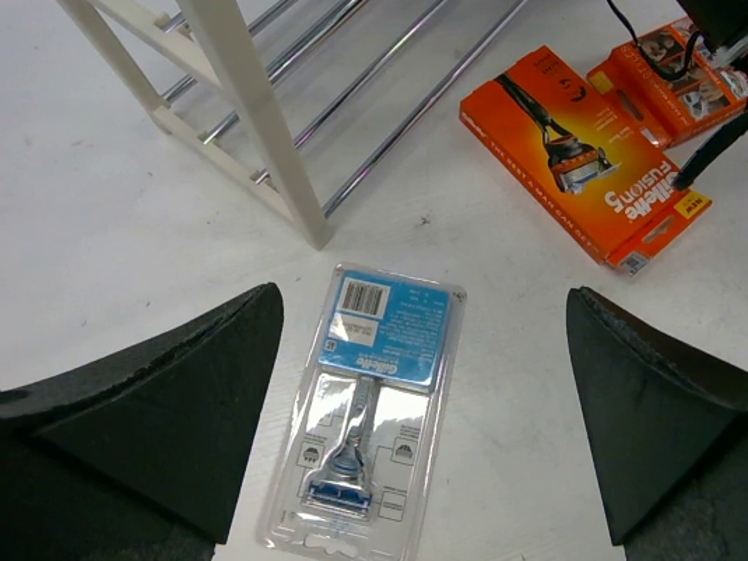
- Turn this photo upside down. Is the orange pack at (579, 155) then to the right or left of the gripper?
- Left.
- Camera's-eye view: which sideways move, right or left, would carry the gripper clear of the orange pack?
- Left.
